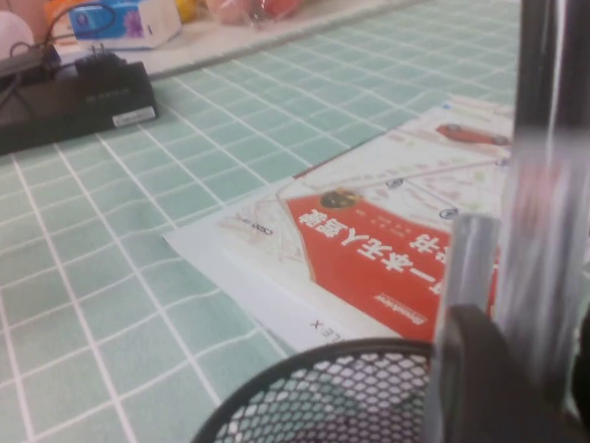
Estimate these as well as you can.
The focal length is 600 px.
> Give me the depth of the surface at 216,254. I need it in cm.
36.9 centimetres.
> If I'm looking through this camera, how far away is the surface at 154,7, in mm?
Approximately 777 millimetres.
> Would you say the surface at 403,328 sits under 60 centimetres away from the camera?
yes
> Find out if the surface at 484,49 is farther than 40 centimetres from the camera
yes
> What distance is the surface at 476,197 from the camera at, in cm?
It's roughly 37.7 centimetres from the lens.
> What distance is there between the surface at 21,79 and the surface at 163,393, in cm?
My estimate is 44.9 centimetres.
